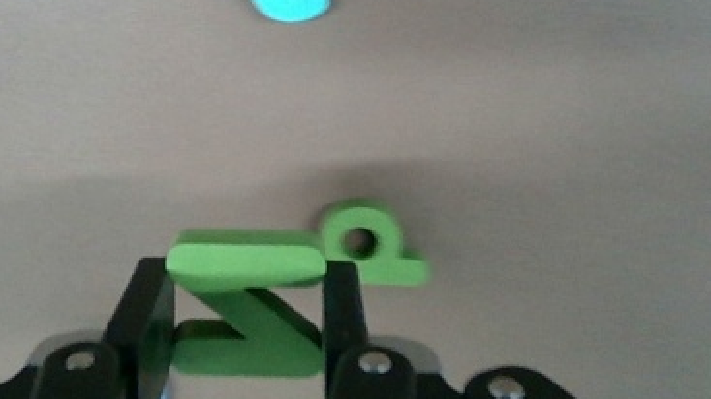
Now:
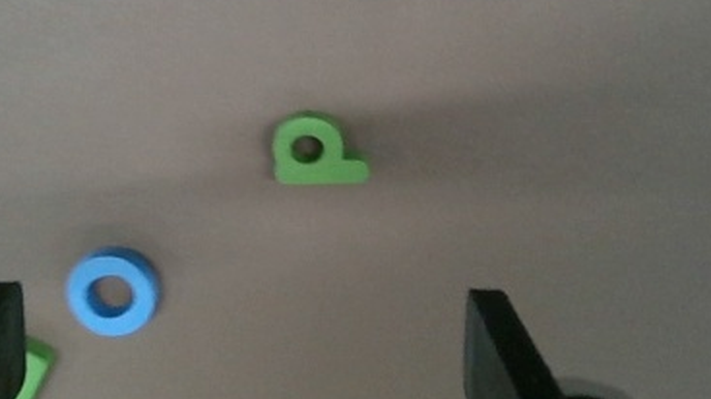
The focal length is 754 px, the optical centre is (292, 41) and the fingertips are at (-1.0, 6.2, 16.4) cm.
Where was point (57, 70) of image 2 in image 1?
[81, 128]
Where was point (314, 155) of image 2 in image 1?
[367, 250]
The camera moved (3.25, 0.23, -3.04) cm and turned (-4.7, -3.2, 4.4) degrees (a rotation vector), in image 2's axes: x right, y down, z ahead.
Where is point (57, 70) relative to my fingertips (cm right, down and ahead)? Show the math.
Match in image 1: (81, 128)
Lens distortion: small
Corrected for the turn = (81, 128) rotated by (4.7, 3.2, -4.4) degrees = (132, 79)
Disparity in x = 132 - 57 = 75 px
Pixels from centre = 132 - 292 = -160 px
Depth = (focal length * move right - pixels from centre * move ahead) / disparity = (754 * 3.25 - (-160) * (-3.04)) / 75 = (2450.5 - 486.4) / 75 = 1964.1 / 75 = 26.2 cm
Right of the camera = (x - centre x) * depth / focal length = (57 - 292) * 26.2 / 754 = -8.2 cm
Down from the camera = (y - centre y) * depth / focal length = (70 - 41) * 26.2 / 754 = 1.0 cm
From the fingertips = (right, down, depth) - fingertips = (-8.2, 1.0, 26.2) - (-1.0, 6.2, 16.4) = (-7.2, -5.2, 9.8) cm
Would the fingertips close on that exact spot? no
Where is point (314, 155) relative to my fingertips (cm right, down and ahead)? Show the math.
Match in image 1: (367, 250)
Lens distortion: small
Corrected for the turn = (367, 250) rotated by (4.7, 3.2, -4.4) degrees = (421, 178)
Disparity in x = 421 - 314 = 107 px
Pixels from centre = 421 - 292 = 129 px
Depth = (focal length * move right - pixels from centre * move ahead) / disparity = (754 * 3.25 - 129 * (-3.04)) / 107 = (2450.5 - (-392.16)) / 107 = 2842.66 / 107 = 26.6 cm
Right of the camera = (x - centre x) * depth / focal length = (314 - 292) * 26.6 / 754 = 0.8 cm
Down from the camera = (y - centre y) * depth / focal length = (155 - 41) * 26.6 / 754 = 4.0 cm
From the fingertips = (right, down, depth) - fingertips = (0.8, 4.0, 26.6) - (-1.0, 6.2, 16.4) = (1.8, -2.2, 10.2) cm
Would the fingertips close on that exact spot? no
